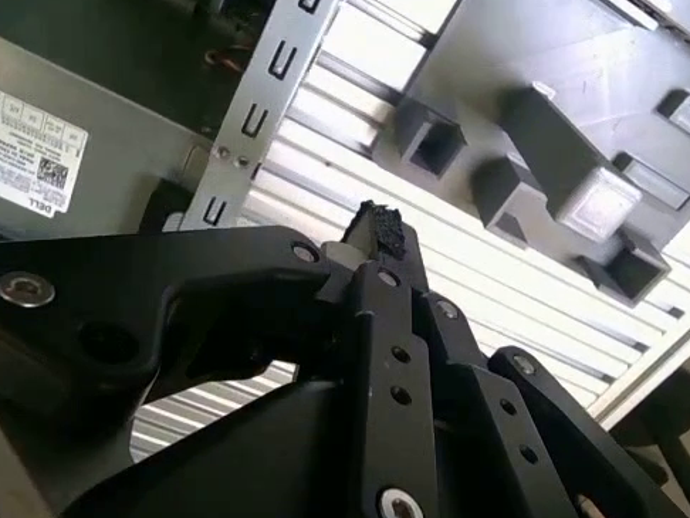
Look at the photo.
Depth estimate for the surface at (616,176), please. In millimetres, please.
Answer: About 220 mm.
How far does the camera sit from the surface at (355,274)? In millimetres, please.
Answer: About 118 mm.
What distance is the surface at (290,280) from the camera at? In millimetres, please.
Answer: About 106 mm.
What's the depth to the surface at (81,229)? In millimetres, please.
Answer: About 227 mm.
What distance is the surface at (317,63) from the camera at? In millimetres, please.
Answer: About 340 mm.
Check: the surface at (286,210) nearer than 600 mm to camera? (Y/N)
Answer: Y.
